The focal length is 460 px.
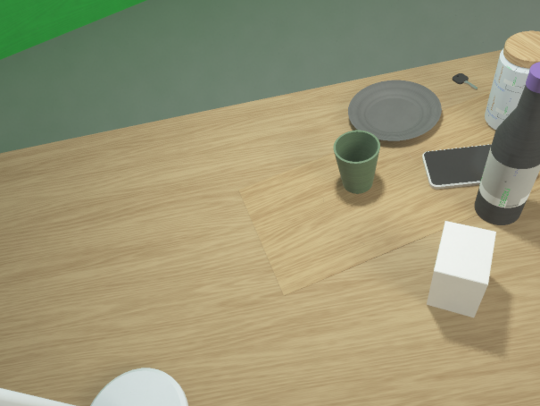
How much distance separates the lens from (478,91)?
0.789 metres

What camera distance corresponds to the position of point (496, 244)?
60.7 centimetres

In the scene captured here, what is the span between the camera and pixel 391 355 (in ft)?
1.779

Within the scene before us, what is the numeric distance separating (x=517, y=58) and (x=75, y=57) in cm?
222.3

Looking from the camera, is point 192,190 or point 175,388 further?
point 192,190

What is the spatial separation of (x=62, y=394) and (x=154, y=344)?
0.417 feet

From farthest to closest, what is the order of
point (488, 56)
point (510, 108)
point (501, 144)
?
1. point (488, 56)
2. point (510, 108)
3. point (501, 144)

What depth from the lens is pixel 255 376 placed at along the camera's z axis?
554 mm

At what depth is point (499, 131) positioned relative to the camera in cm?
53.2

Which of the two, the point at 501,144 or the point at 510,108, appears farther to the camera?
the point at 510,108

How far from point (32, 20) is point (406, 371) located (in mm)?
2592

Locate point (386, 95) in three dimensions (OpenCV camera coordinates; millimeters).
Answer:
(208, -192, 811)

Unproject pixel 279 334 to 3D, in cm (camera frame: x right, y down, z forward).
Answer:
(1.2, 16.7, 58.2)

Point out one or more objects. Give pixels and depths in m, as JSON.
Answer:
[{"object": "plate", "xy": [394, 110], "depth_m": 0.788}, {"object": "box", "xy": [461, 268], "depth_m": 0.502}, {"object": "cup", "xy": [357, 151], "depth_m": 0.692}, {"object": "bottle", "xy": [518, 150], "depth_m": 0.516}]

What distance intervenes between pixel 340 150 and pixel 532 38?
0.307m

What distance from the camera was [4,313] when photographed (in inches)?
26.52

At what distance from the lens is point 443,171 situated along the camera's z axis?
68.5 centimetres

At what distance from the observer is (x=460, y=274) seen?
1.633 ft
